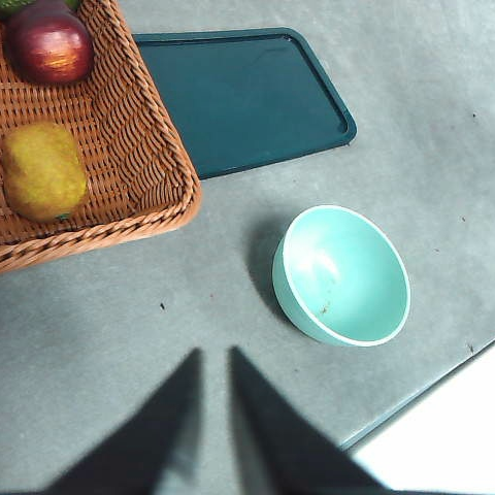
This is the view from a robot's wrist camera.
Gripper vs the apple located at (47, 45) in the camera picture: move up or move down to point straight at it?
up
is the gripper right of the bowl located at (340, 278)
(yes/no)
no
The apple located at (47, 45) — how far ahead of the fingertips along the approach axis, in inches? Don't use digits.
eleven inches
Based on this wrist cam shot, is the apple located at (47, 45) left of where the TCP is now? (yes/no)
yes
